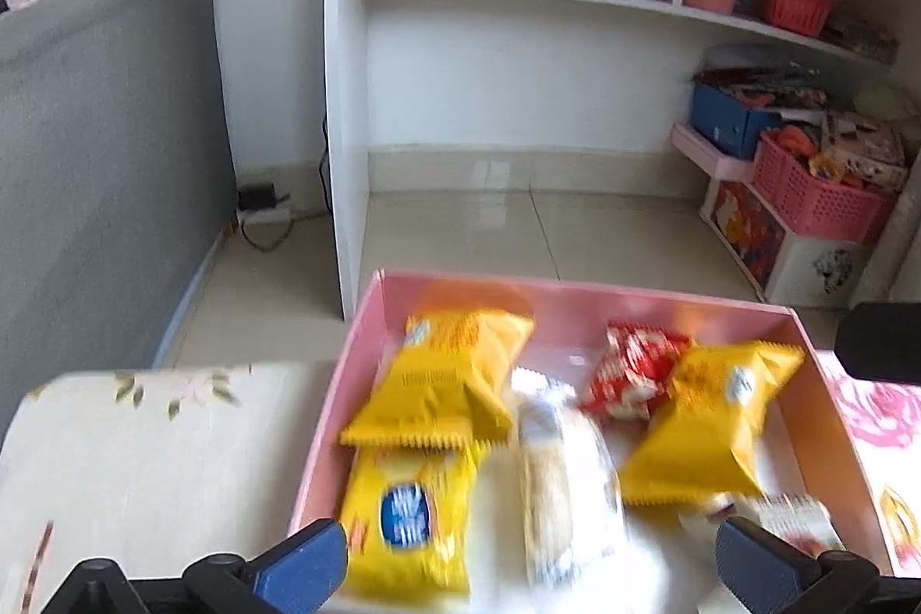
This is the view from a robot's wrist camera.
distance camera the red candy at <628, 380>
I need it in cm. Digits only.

28

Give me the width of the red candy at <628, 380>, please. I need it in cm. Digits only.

4

